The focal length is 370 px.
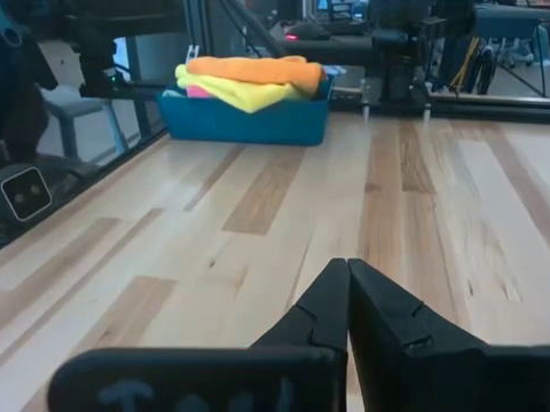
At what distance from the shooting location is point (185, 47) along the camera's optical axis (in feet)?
2.34

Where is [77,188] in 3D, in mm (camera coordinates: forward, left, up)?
(452, 227, 20)

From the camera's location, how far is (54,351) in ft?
0.85

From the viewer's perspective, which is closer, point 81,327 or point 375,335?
point 375,335

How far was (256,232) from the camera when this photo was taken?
0.36 meters

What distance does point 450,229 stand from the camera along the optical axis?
353 mm

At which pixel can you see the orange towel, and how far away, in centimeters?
[257,70], 53.2 centimeters

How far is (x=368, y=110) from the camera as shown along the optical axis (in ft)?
2.19

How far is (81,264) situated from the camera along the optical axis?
1.103 feet

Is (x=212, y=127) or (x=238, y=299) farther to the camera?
(x=212, y=127)

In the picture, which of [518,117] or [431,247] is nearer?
[431,247]

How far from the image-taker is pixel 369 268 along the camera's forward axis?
96mm

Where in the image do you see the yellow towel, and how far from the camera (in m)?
(242, 96), 0.502 m

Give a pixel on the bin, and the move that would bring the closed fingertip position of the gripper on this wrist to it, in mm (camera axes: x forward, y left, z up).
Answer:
(251,120), offset (432, 53, 141)

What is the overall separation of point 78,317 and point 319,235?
0.21 metres

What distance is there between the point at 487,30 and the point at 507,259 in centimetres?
87.7

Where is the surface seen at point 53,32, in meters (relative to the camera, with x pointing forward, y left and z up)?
(0.728, 0.408, 0.322)

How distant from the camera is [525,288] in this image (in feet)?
0.91

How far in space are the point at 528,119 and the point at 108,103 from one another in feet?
2.58

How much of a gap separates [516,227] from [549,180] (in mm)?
138
